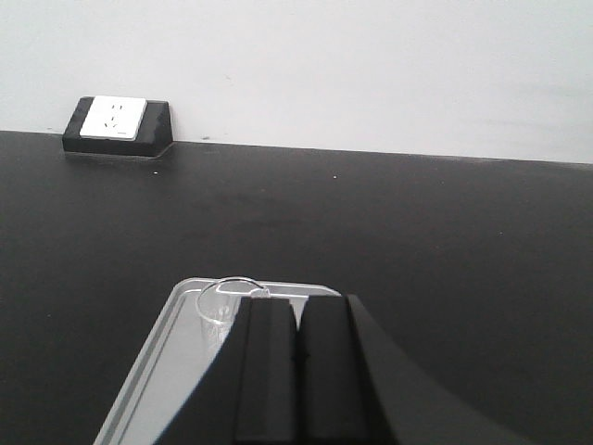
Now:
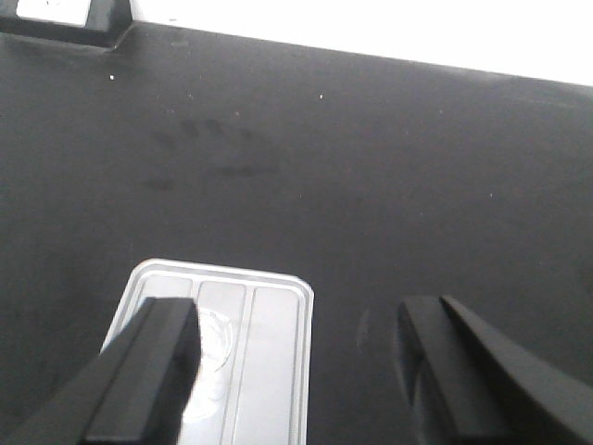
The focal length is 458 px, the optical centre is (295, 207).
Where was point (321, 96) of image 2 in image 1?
[334, 177]
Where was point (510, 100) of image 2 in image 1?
[505, 174]
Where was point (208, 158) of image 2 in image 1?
[238, 217]
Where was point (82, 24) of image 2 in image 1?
[133, 138]
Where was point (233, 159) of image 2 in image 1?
[260, 217]
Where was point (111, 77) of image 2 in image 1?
[155, 173]
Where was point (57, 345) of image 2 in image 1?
[105, 340]
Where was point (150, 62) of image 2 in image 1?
[188, 163]
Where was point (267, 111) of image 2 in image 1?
[288, 187]
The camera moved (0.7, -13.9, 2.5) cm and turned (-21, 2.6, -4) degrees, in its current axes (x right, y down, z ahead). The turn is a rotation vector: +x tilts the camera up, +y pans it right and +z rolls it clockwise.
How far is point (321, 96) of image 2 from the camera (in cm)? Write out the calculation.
In image 1: (334, 177)
Lens distortion: small
Without the rotation = (334, 177) rotated by (21, -2.6, 4) degrees = (324, -1)
Disparity in y = -1 - 96 = -97 px
Pixels from centre = -1 - 207 = -208 px
Depth = (focal length * move down - pixels from centre * move ahead) / disparity = (458 * (-13.9) - (-208) * 2.5) / (-97) = (-6366.2 - (-520)) / (-97) = -5846.2 / (-97) = 60.3 cm
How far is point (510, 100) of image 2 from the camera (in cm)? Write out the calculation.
In image 1: (505, 174)
Lens distortion: small
Without the rotation = (505, 174) rotated by (21, -2.6, 4) degrees = (506, 11)
Disparity in y = 11 - 100 = -89 px
Pixels from centre = 11 - 207 = -196 px
Depth = (focal length * move down - pixels from centre * move ahead) / disparity = (458 * (-13.9) - (-196) * 2.5) / (-89) = (-6366.2 - (-490)) / (-89) = -5876.2 / (-89) = 66.0 cm
